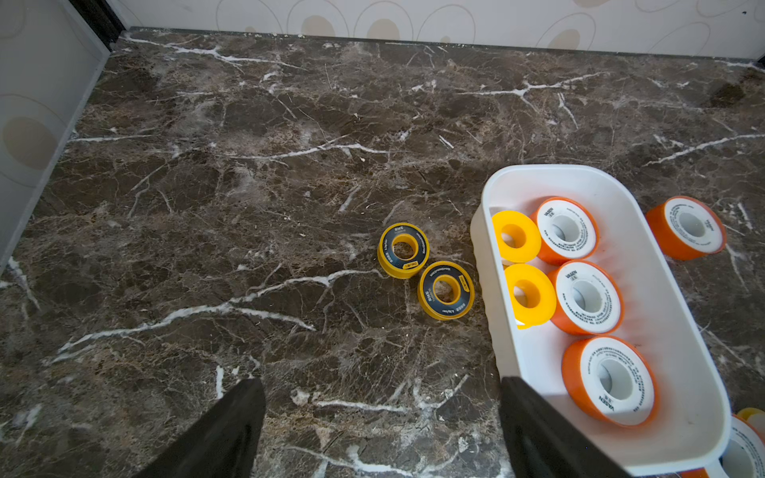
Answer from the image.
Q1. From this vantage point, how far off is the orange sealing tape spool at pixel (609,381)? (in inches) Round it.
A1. 10 in.

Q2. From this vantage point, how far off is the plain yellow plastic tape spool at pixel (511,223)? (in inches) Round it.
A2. 12 in.

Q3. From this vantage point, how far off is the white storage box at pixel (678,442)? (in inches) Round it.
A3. 8 in.

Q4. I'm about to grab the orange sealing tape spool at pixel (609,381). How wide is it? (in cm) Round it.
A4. 8 cm.

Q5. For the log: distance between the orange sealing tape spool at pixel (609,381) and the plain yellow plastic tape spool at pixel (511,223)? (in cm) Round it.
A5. 17 cm.

